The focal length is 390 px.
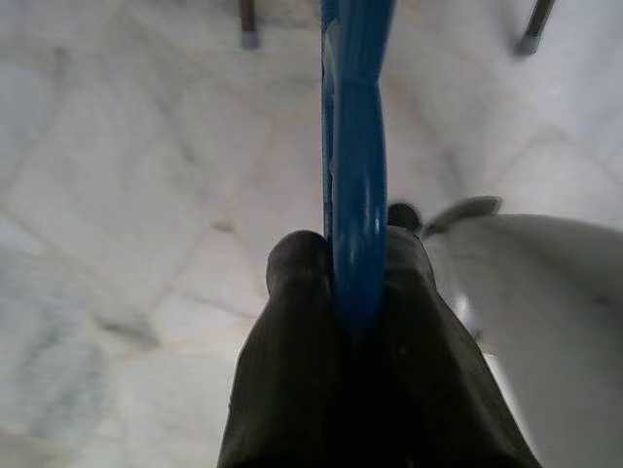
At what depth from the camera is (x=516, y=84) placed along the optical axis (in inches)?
21.85

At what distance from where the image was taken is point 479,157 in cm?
57.2

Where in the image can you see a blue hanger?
[354,147]

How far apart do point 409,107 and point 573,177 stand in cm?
26.3

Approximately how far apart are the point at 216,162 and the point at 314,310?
574mm

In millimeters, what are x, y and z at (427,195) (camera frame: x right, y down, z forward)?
(175, -66, 583)

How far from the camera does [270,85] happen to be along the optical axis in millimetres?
579

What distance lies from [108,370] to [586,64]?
0.896 m

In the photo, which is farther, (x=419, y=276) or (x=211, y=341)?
(x=211, y=341)

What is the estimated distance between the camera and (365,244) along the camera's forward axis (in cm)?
6.3

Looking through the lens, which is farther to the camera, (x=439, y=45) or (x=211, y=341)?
(x=211, y=341)

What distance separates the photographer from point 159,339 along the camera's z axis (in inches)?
26.11

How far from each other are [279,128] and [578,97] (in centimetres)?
43.5

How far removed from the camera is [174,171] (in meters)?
0.610

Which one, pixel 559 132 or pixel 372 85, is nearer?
pixel 372 85

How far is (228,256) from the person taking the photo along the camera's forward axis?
634 mm

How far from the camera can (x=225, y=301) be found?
646 mm

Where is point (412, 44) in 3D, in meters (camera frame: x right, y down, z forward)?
(0.146, -0.282, 0.556)
